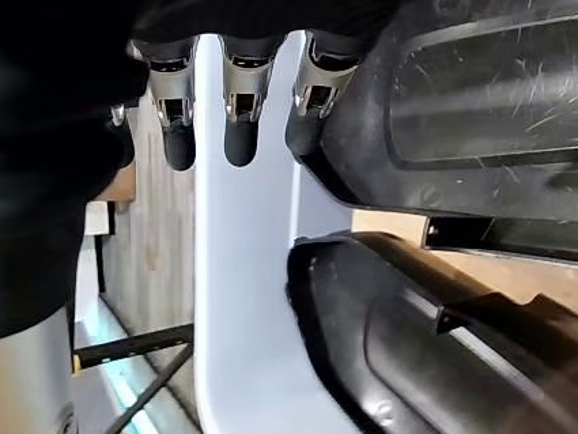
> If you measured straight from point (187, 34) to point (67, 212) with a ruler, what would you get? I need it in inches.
The distance is about 1.8 in.
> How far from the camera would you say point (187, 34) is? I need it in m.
0.083 m.
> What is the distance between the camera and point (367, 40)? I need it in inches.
4.2 in, roughly.
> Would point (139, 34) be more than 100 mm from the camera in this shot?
nope
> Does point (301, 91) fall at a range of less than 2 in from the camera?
nope
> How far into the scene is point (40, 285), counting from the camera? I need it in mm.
About 61 mm.
